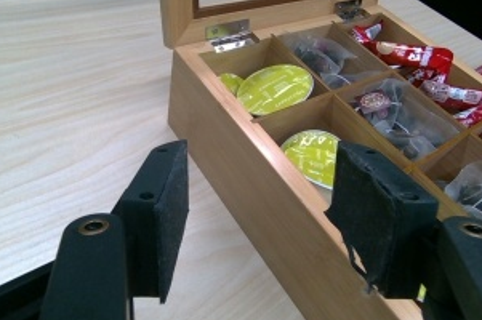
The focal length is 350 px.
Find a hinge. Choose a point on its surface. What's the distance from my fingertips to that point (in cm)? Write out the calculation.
Where the fingertips would meet: pixel (261, 175), depth ≈ 11.4 cm
Hinge: pixel (228, 36), depth ≈ 25.6 cm
Ahead = object depth - fingertip depth = 25.6 - 11.4 = 14.2 cm
Right of the fingertips ≈ -1.3 cm
Down from the fingertips ≈ -9.3 cm
Total distance = √(ahead² + right² + down²) = √(14.2² + (-1.3)² + (-9.3)²) = 17.0 cm
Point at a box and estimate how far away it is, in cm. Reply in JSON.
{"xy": [276, 202], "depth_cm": 19.4}
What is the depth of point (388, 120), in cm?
24.8
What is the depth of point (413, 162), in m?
0.208
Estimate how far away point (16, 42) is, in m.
0.318
